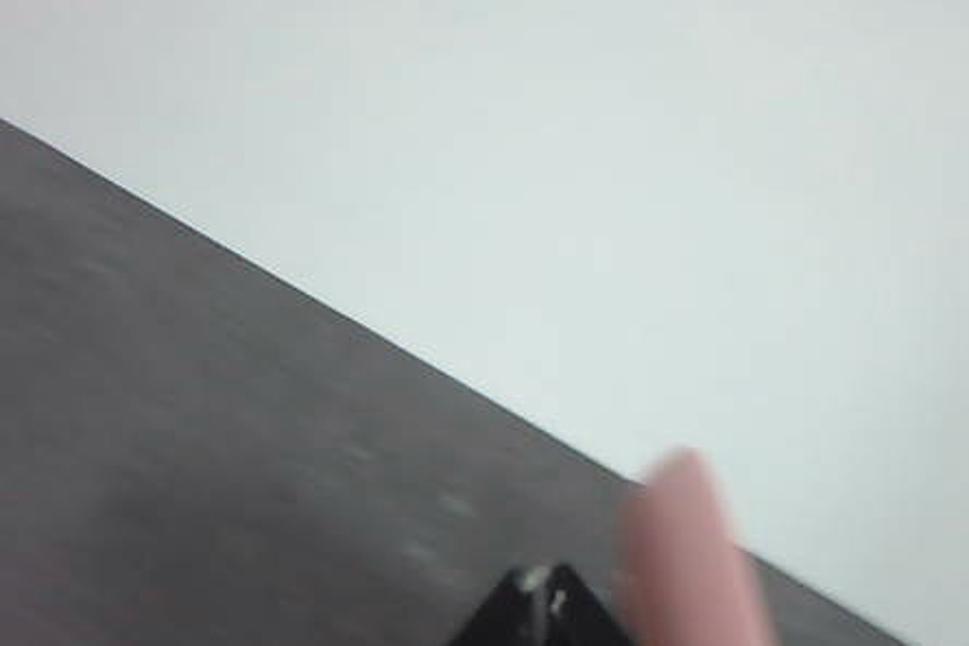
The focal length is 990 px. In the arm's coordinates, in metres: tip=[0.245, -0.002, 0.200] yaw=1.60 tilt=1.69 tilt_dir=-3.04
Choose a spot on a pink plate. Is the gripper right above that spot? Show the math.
Pink plate: pixel (710, 612)
Where the gripper would land: below the picture
Offset right in the picture ~ 0.070 m
Offset up in the picture ~ 0.120 m
Picture right, in the arm's axes = (cos(yaw), sin(yaw)) = (cos(1.60), sin(1.60)) = (-0.029, 1.000)
Picture up, in the arm's axes = (-sin(yaw), cos(yaw)) = (-1.000, -0.029)
Move = offset right * picture right + offset up * picture up = 0.070 * (-0.029, 1.000) + 0.120 * (-1.000, -0.029) = (-0.122, 0.067) m
Goal = tip + move = (0.245, -0.002) + (-0.122, 0.067) = (0.123, 0.065) m
Distance to move = sqrt((-0.122)**2 + 0.067**2) = 0.139 m
Lined up (within 0.02 m)? 0.139 >= 0.02, so no
